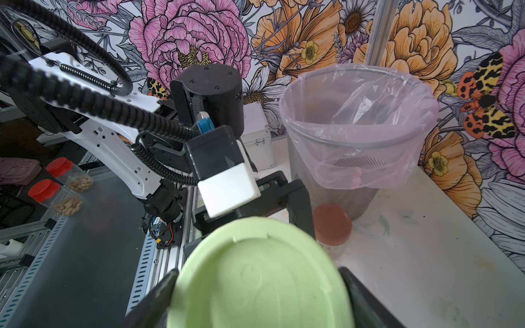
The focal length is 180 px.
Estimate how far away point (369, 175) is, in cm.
31.2
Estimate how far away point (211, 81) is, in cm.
18.0
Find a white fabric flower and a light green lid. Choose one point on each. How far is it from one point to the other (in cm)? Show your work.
White fabric flower: pixel (259, 92), depth ≈ 67.0 cm
Light green lid: pixel (259, 276), depth ≈ 8.7 cm
Gap in the image plane ≈ 31.4 cm
Depth gap = 67.0 - 8.7 = 58.3 cm
Straight-line distance = √(gap in the image plane² + depth gap²) = √(31.4² + 58.3²) = 66.2 cm
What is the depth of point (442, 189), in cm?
51.0
